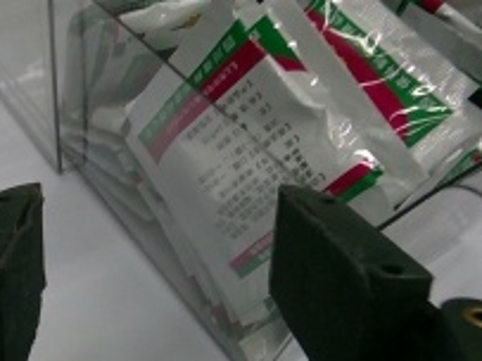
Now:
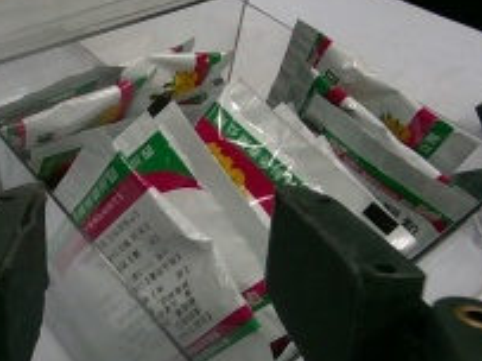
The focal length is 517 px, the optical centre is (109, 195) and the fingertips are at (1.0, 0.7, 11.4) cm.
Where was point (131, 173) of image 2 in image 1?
[249, 41]
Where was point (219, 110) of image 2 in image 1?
[325, 0]
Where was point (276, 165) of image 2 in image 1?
[380, 53]
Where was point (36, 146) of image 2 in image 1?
[133, 39]
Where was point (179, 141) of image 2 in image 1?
[286, 25]
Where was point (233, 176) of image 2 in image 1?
[340, 61]
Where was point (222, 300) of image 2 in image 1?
[336, 160]
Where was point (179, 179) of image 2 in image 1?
[286, 59]
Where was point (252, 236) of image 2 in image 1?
[358, 115]
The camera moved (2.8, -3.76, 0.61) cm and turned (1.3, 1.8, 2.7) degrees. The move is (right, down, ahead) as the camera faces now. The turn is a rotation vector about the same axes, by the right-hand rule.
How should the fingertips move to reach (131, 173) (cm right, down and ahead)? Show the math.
Match in image 1: (249, 41)
Lens distortion: small
Without the rotation = (249, 41) rotated by (-1.3, -1.8, -2.7) degrees = (224, 49)
Parallax in y = 49 − 173 = -124 px
Pixels from centre = 49 − 195 = -146 px
Depth = (focal length × move down − pixels from centre × move ahead) ÷ parallax = (517 × (-3.76) − (-146) × 0.61) ÷ (-124) = (-1943.92 − (-89.06)) ÷ (-124) = -1854.86 ÷ (-124) = 15.0 cm
Right of the camera = (x − centre x) × depth ÷ focal length = (131 − 109) × 15.0 ÷ 517 = 0.6 cm
Down from the camera = (y − centre y) × depth ÷ focal length = (173 − 195) × 15.0 ÷ 517 = -0.6 cm
From the fingertips = (right, down, depth) − fingertips = (0.6, -0.6, 15.0) − (1.0, 0.7, 11.4) = (-0.4, -1.3, 3.6) cm
If I closed now, would that point be between the fingertips? no
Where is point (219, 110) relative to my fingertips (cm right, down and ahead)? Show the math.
Match in image 1: (325, 0)
Lens distortion: small
Without the rotation = (325, 0) rotated by (-1.3, -1.8, -2.7) degrees = (296, 6)
Parallax in y = 6 − 110 = -104 px
Pixels from centre = 6 − 195 = -189 px
Depth = (focal length × move down − pixels from centre × move ahead) ÷ parallax = (517 × (-3.76) − (-189) × 0.61) ÷ (-104) = (-1943.92 − (-115.29)) ÷ (-104) = -1828.63 ÷ (-104) = 17.6 cm
Right of the camera = (x − centre x) × depth ÷ focal length = (219 − 109) × 17.6 ÷ 517 = 3.7 cm
Down from the camera = (y − centre y) × depth ÷ focal length = (110 − 195) × 17.6 ÷ 517 = -2.9 cm
From the fingertips = (right, down, depth) − fingertips = (3.7, -2.9, 17.6) − (1.0, 0.7, 11.4) = (2.7, -3.6, 6.2) cm
If I closed now, would that point be between the fingertips? no
